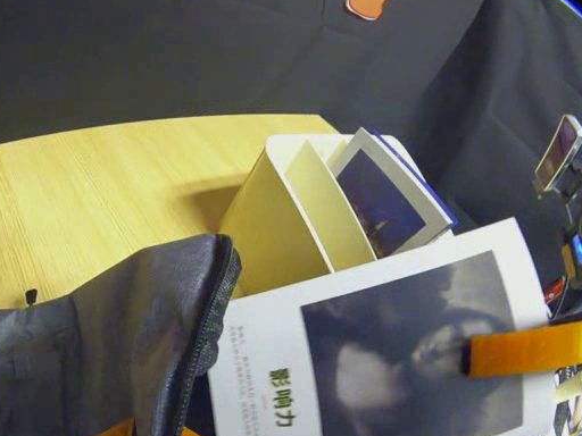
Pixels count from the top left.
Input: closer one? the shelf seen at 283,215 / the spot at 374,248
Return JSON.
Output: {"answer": "shelf seen at 283,215"}
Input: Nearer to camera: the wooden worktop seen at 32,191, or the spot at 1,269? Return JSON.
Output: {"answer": "spot at 1,269"}
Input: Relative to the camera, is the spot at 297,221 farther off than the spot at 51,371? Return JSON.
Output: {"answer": true}
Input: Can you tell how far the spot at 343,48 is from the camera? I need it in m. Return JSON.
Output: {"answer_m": 0.69}
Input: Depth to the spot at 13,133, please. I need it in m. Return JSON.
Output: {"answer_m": 0.44}
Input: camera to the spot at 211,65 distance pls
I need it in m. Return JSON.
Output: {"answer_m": 0.61}
